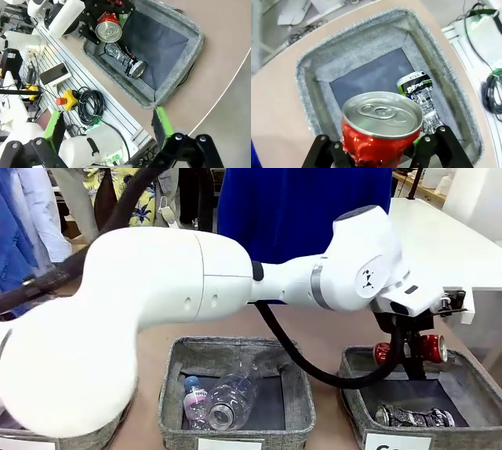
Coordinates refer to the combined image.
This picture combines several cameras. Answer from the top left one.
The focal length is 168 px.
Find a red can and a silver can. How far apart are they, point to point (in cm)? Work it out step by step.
Red can: pixel (109, 29), depth ≈ 33.0 cm
Silver can: pixel (124, 59), depth ≈ 45.4 cm
Offset across the image ≈ 7.2 cm
Depth offset = 45.4 - 33.0 = 12.4 cm
Total distance = √(offset across the image² + depth offset²) = √(7.2² + 12.4²) = 14.3 cm
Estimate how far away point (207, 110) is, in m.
0.345
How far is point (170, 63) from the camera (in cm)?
41.3
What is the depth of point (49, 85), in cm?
85.0
